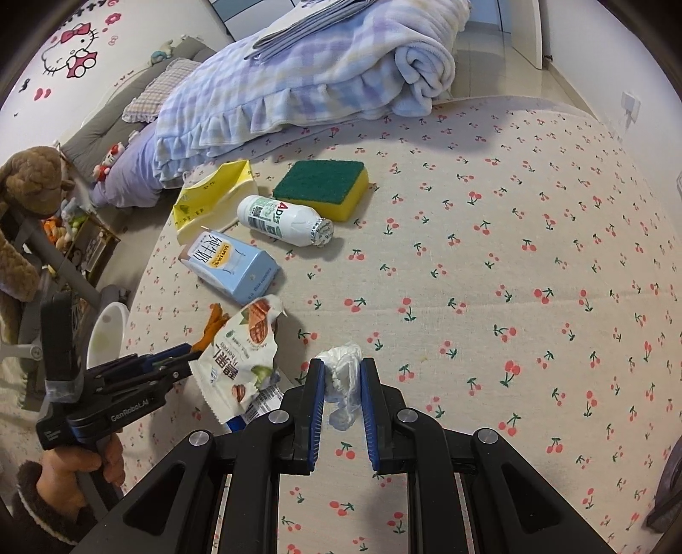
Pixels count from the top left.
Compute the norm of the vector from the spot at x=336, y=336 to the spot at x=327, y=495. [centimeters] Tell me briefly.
Somewhere around 12.4 cm.

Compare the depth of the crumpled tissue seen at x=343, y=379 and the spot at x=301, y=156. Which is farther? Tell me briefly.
The spot at x=301, y=156, by depth.

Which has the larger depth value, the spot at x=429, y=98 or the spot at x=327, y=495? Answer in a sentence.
The spot at x=429, y=98 is the more distant one.

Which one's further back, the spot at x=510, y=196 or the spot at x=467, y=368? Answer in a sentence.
The spot at x=510, y=196 is further.

